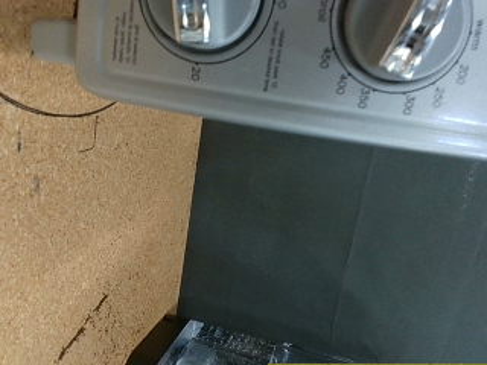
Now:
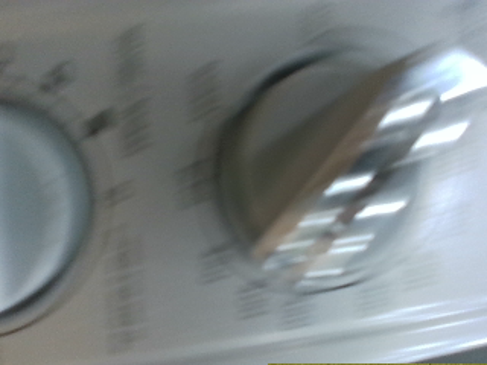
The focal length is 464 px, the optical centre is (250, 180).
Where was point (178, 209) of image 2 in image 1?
[310, 20]
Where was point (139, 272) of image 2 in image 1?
[278, 50]
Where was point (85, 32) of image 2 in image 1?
out of view
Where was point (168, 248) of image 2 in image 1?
[297, 41]
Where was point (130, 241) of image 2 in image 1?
[278, 31]
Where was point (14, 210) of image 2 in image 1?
out of view
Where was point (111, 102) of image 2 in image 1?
out of view
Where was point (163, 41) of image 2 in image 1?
out of view
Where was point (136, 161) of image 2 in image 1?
out of view
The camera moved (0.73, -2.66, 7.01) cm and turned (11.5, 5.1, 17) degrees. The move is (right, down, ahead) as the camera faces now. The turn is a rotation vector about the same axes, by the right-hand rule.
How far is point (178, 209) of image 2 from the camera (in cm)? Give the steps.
In image 1: (310, 20)
Lens distortion: small
With the camera's turn undone = (310, 20) rotated by (-11.5, -5.1, -17) degrees = (234, 114)
Shift in y = 114 − 209 = -95 px
Pixels from centre = 114 − 180 = -66 px
Depth = (focal length × move down − pixels from centre × move ahead) / shift = (464 × (-2.66) − (-66) × 7.01) / (-95) = (-1234.24 − (-462.66)) / (-95) = -771.58 / (-95) = 8.1 cm
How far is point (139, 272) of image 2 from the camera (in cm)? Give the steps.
In image 1: (278, 50)
Lens distortion: small
With the camera's turn undone = (278, 50) rotated by (-11.5, -5.1, -17) degrees = (212, 149)
Shift in y = 149 − 272 = -123 px
Pixels from centre = 149 − 180 = -31 px
Depth = (focal length × move down − pixels from centre × move ahead) / shift = (464 × (-2.66) − (-31) × 7.01) / (-123) = (-1234.24 − (-217.31)) / (-123) = -1016.93 / (-123) = 8.3 cm
